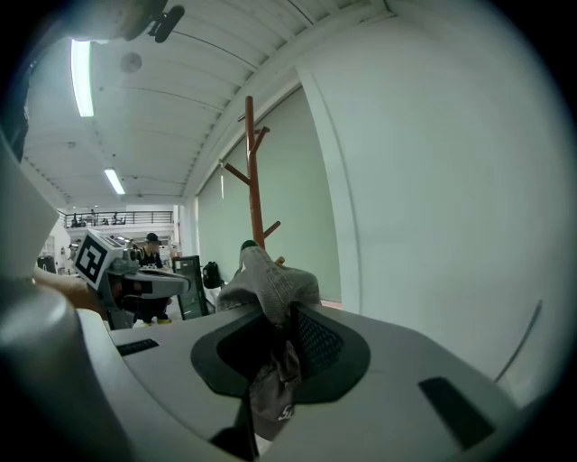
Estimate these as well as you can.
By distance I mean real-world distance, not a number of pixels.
dist the spot at pixel (199, 223) to the spot at pixel (288, 174)? Reply in plain English.
roughly 2.44 m

Does the spot at pixel (287, 140) lie beyond 2.4 m of the camera?
no

What's the distance from my viewpoint to the spot at pixel (262, 212)? Reply in plain English.
It's about 1.23 m away.

From this vantage point, how far off is the spot at pixel (205, 150)? Reply in plain English.
I'd estimate 1.75 m.

Kindly provide the distance between the spot at pixel (361, 215) and the spot at pixel (262, 212). Reply in plain English.
Just about 0.88 m.

which of the spot at pixel (166, 225) and the spot at pixel (288, 174) does the camera see from farther away
Reply in plain English.
That's the spot at pixel (166, 225).

The spot at pixel (361, 215) nearer to the lens than the spot at pixel (199, 223)?
yes

